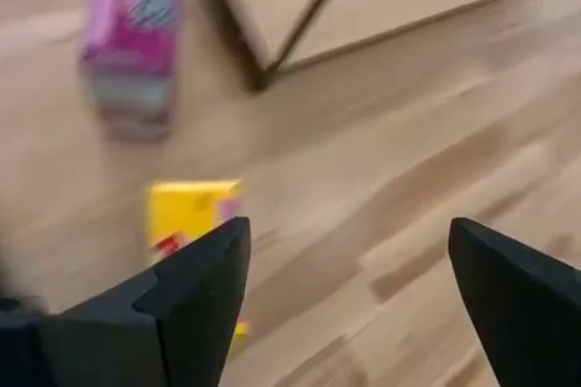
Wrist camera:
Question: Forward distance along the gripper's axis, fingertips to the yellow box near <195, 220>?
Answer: Estimated 6.5 centimetres.

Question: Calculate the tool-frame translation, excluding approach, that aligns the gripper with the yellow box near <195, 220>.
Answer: Move 6.6 centimetres left and 2.9 centimetres down.

